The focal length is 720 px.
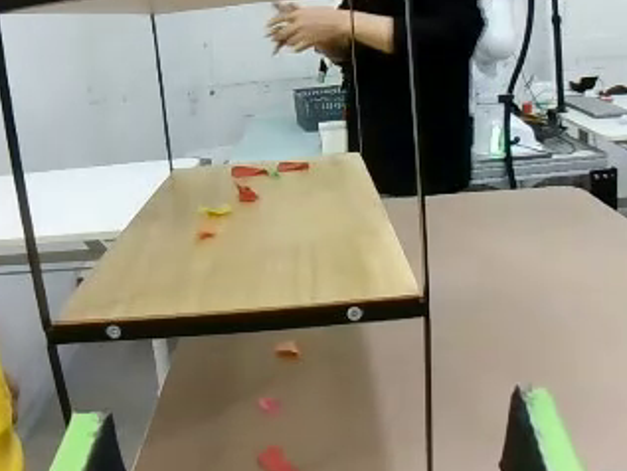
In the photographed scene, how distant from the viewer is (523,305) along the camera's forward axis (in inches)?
28.81

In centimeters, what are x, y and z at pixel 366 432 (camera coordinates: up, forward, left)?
(-15.1, 53.5, -4.2)

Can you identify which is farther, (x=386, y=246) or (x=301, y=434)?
(x=301, y=434)

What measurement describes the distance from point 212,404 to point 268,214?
0.569 ft

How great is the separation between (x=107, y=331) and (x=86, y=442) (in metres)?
0.235

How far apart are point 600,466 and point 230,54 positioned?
133.17 inches

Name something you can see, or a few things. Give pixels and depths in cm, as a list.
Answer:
- shelf (218, 254): 46.1 cm

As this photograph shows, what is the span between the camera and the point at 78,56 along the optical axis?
3.313m

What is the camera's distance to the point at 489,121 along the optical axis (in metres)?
2.131

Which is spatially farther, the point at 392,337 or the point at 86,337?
the point at 392,337

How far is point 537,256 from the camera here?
864 mm

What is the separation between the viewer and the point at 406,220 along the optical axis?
1.060 metres

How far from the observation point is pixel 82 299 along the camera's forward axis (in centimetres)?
39.7

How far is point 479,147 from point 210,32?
1919mm

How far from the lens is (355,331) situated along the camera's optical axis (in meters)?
0.711

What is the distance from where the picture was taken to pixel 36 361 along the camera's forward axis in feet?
7.265

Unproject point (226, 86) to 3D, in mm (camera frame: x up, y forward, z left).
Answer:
(774, 3642, 447)

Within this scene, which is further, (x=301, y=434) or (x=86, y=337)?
(x=301, y=434)
